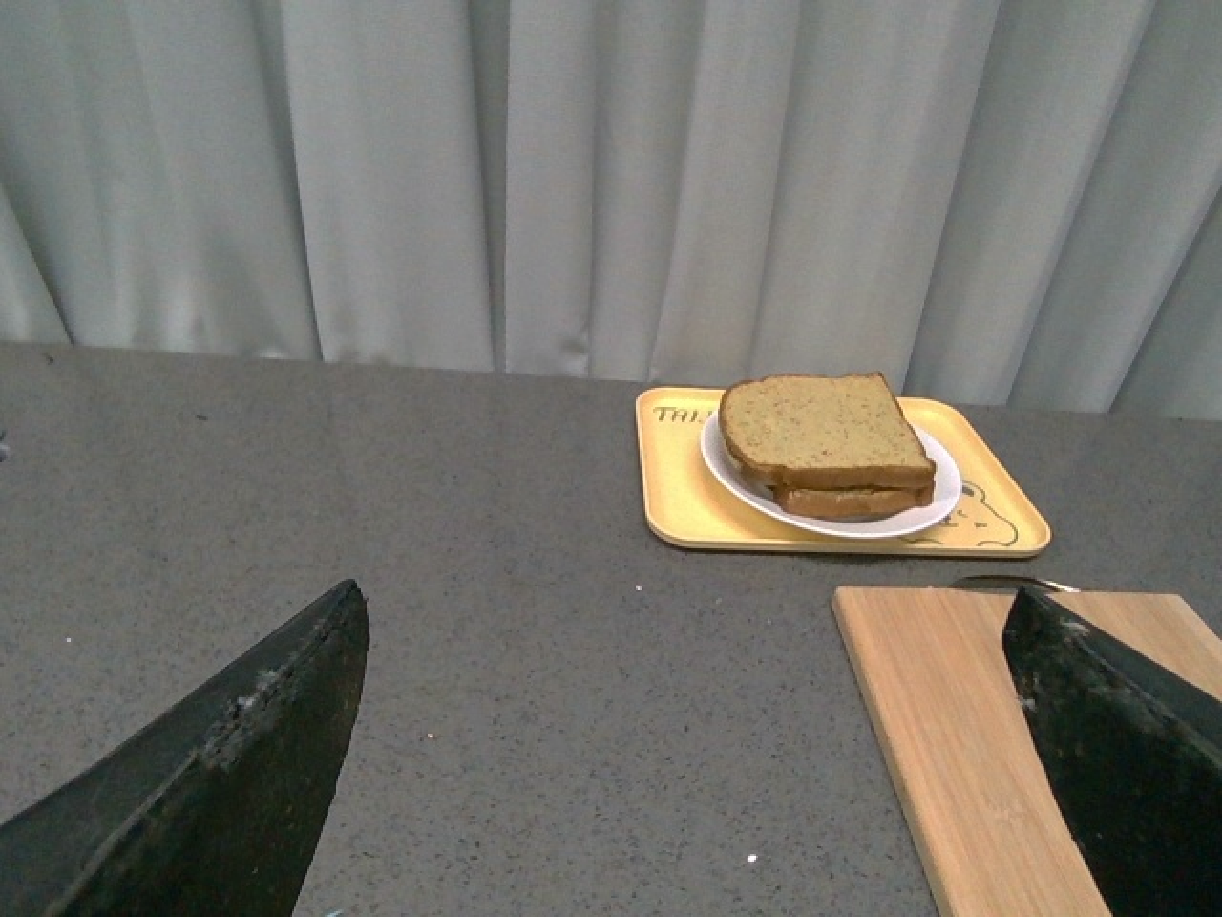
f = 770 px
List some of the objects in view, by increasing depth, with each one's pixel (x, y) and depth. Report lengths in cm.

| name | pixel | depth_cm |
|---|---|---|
| bread slice | [854, 501] | 54.3 |
| bread slice | [791, 430] | 56.2 |
| yellow tray | [686, 505] | 59.0 |
| gray curtain | [984, 201] | 67.8 |

